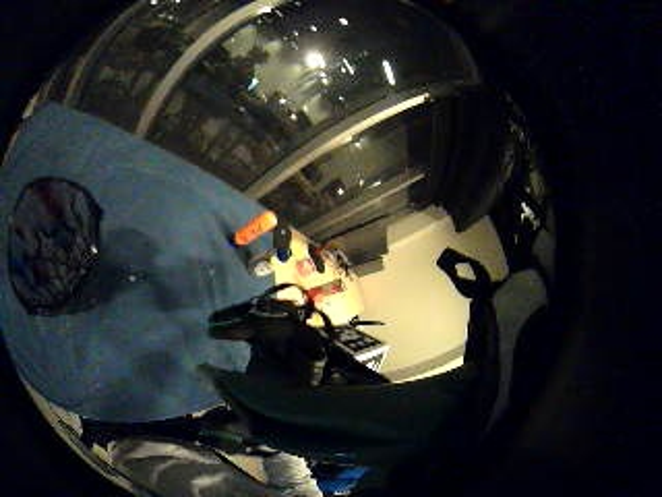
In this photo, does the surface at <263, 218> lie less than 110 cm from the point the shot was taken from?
Yes
